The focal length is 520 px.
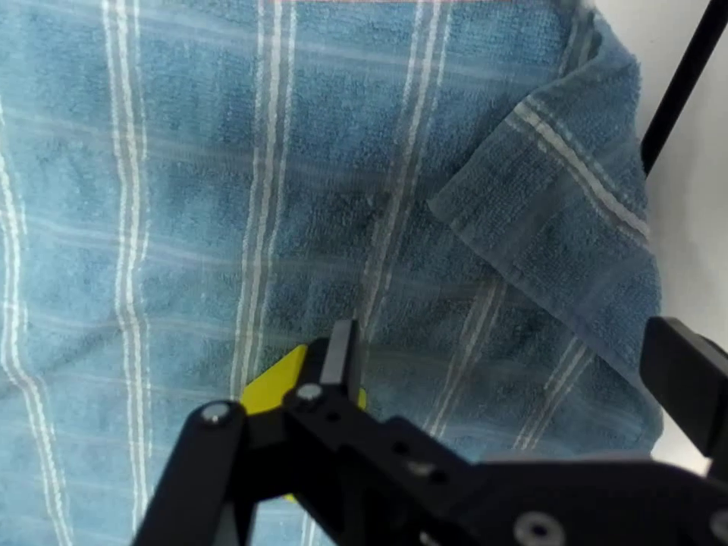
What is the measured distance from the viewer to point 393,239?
254 millimetres

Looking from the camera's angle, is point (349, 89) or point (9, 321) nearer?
point (349, 89)

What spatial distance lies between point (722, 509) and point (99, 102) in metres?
0.249

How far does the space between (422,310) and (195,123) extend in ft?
0.460

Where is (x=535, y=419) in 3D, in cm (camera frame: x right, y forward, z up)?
(10.2, 30.4, -8.7)

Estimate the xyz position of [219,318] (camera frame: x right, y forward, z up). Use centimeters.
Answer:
(-7.7, 28.3, -2.5)

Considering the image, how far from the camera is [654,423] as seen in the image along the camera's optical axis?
295 mm

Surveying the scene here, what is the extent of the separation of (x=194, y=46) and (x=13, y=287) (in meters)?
0.164

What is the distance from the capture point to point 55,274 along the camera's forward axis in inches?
10.80

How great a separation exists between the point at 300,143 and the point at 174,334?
0.132 meters

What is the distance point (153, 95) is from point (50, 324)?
0.146m

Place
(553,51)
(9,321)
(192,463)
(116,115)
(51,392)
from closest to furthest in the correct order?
(192,463) → (553,51) → (116,115) → (9,321) → (51,392)

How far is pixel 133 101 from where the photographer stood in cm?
22.6

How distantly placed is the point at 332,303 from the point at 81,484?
0.751ft

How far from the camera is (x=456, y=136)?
0.222m

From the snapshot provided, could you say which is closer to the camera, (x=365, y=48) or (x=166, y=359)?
(x=365, y=48)

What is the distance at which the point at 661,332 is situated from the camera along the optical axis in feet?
0.474

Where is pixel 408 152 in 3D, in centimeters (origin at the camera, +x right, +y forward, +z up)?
(2.0, 22.9, 5.4)

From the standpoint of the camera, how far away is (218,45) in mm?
212

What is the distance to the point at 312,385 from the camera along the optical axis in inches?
4.64

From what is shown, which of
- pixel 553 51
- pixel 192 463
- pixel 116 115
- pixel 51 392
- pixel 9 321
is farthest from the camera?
pixel 51 392

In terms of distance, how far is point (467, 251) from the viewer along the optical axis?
0.249 m

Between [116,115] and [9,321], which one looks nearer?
[116,115]
